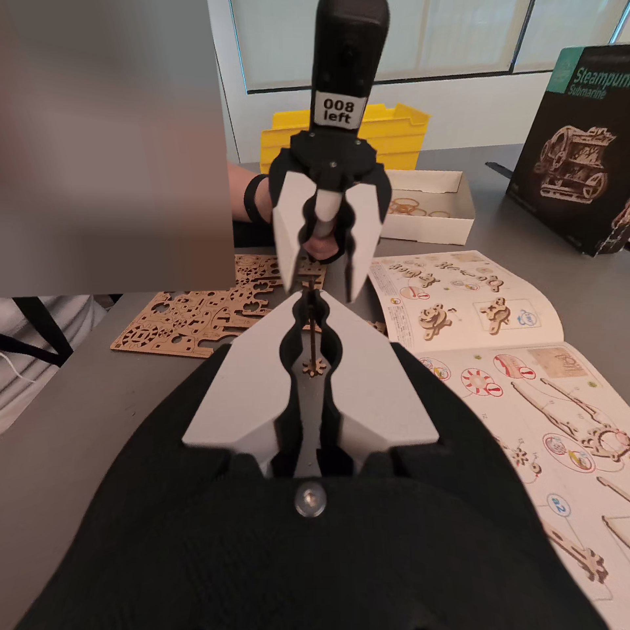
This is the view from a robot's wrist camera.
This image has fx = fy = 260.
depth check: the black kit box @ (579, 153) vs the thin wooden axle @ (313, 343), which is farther black kit box
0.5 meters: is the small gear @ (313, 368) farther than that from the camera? No.
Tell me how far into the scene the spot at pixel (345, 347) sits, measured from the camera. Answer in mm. 93
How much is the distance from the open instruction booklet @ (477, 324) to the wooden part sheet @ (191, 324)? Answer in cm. 25.8
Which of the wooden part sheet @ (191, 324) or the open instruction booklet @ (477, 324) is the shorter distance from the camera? open instruction booklet
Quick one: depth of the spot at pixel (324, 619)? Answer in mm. 37
